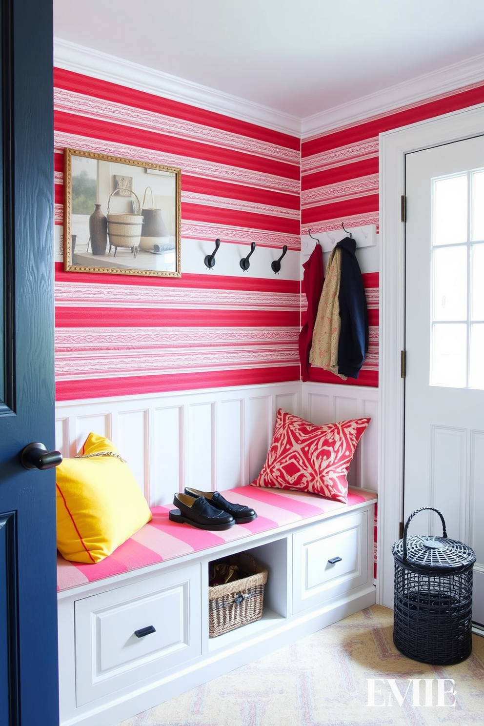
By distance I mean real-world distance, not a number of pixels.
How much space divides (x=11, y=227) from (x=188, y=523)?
4.91 feet

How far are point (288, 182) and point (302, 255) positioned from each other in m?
0.40

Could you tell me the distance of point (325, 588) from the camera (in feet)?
8.84

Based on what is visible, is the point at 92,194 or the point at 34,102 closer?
the point at 34,102

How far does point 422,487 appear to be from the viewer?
109 inches

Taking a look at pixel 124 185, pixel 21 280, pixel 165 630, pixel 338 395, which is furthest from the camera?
pixel 338 395

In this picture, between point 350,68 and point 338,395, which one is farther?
point 338,395

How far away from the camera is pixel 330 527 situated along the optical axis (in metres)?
2.70

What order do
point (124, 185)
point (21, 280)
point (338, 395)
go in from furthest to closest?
1. point (338, 395)
2. point (124, 185)
3. point (21, 280)

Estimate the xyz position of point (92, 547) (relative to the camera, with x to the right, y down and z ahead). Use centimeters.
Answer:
(-50, 62, 201)

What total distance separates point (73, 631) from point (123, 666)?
0.26 meters

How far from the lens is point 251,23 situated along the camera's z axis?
223cm

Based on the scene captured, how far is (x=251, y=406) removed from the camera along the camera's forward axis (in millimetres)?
3098

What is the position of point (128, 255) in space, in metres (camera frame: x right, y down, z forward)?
(-0.49, -0.46, 2.58)

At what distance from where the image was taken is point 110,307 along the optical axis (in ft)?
8.34

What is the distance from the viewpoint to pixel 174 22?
7.23 feet

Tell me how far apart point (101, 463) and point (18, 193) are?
1159 mm

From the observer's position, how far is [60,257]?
2.39 metres

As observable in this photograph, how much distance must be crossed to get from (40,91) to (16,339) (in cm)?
56

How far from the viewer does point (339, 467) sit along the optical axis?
112 inches

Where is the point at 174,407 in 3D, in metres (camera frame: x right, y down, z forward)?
(-0.31, 0.21, 2.75)

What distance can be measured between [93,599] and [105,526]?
0.78 ft
